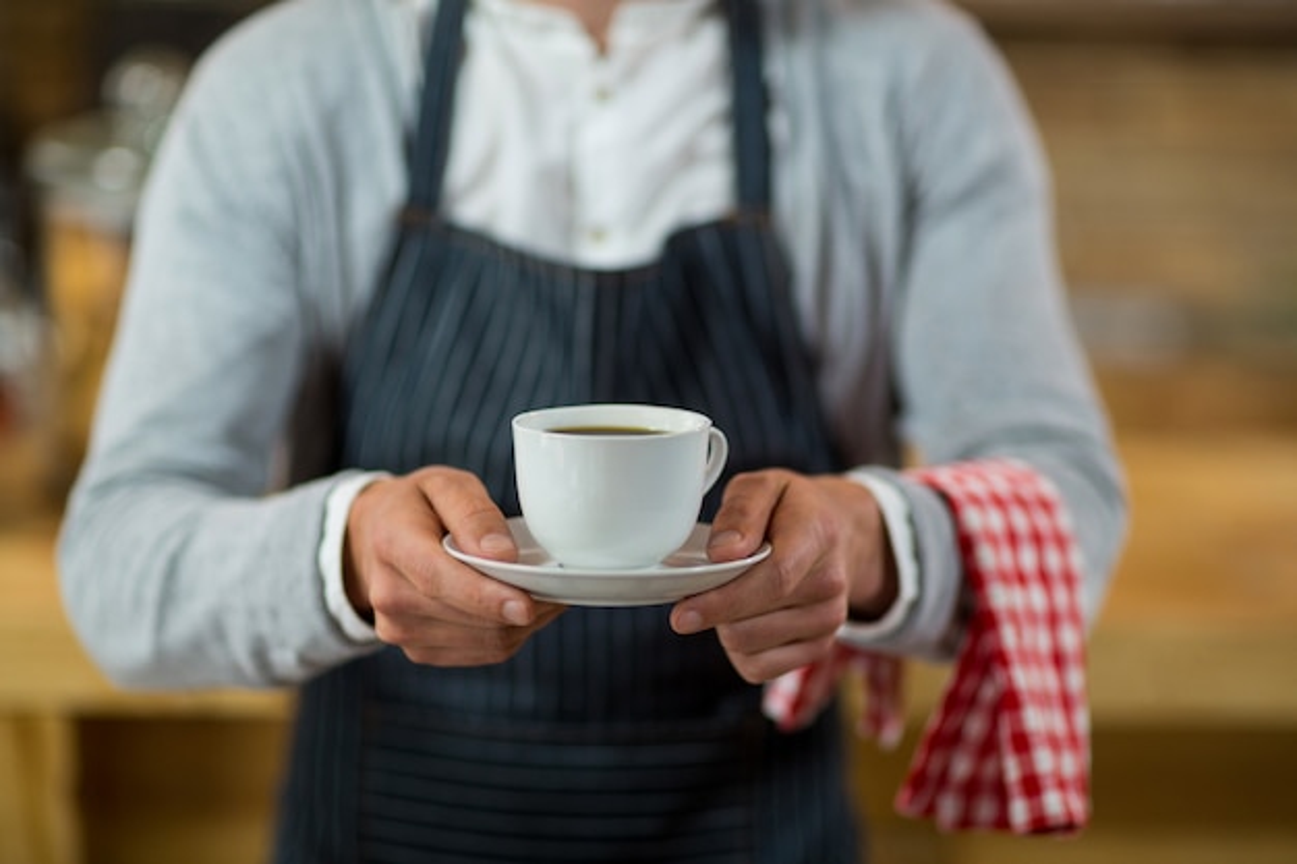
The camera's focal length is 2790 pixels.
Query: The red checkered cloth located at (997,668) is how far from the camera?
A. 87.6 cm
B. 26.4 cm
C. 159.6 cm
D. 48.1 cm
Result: C.
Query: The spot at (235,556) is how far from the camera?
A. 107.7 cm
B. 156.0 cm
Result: B.
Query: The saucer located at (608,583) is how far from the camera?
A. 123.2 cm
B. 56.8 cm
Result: A.
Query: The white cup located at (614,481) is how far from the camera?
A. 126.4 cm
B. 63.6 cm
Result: A.
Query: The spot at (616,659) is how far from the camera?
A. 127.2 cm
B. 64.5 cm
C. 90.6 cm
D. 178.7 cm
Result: D.
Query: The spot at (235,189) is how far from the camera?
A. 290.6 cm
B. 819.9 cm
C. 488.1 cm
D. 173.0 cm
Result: D.
